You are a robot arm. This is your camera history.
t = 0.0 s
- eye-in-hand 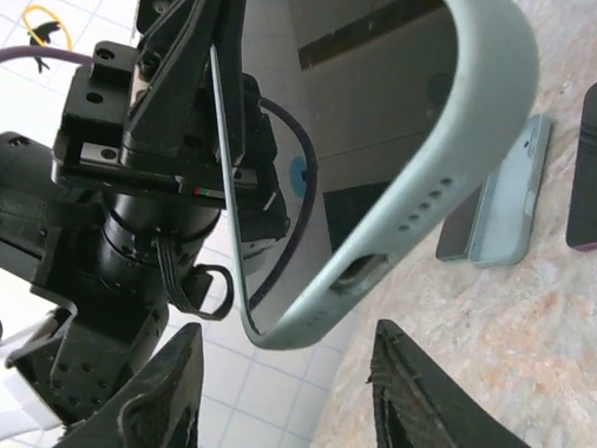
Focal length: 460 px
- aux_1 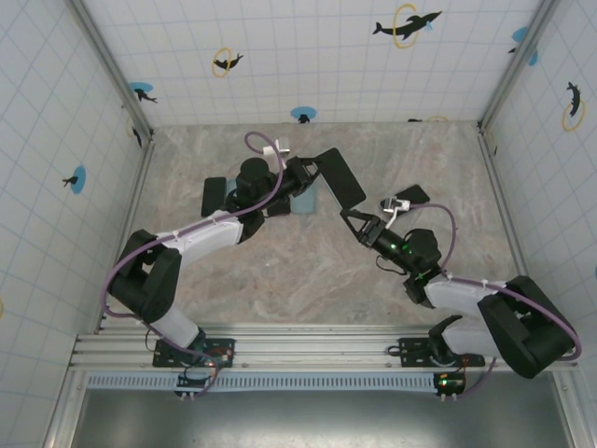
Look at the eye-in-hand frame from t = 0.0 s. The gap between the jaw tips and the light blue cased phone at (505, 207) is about 0.407 metres.
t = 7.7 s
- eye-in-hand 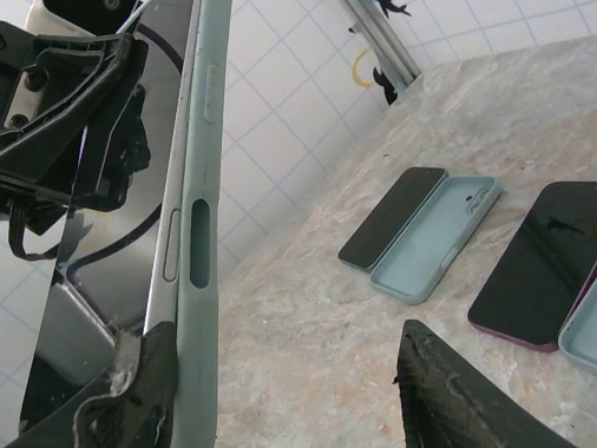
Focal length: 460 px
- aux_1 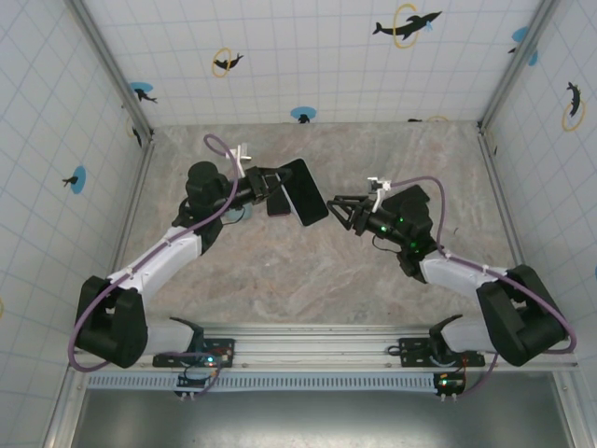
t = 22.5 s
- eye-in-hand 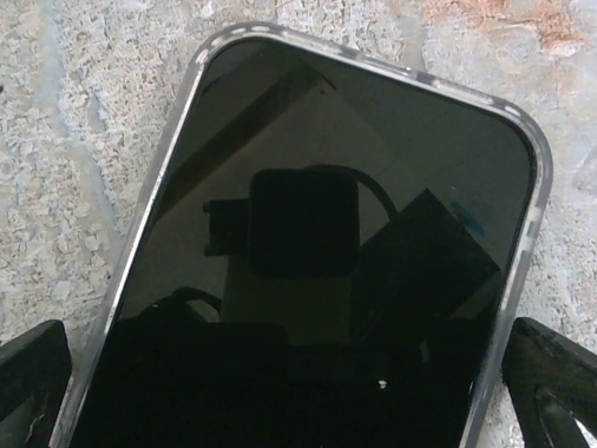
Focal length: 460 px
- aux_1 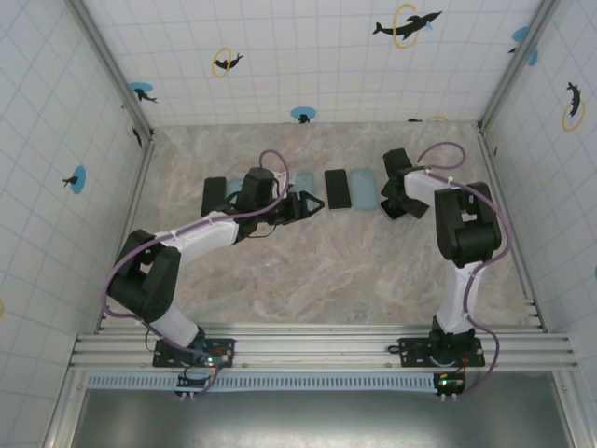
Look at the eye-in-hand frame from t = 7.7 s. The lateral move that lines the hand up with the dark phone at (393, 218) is 0.119 metres to the right.
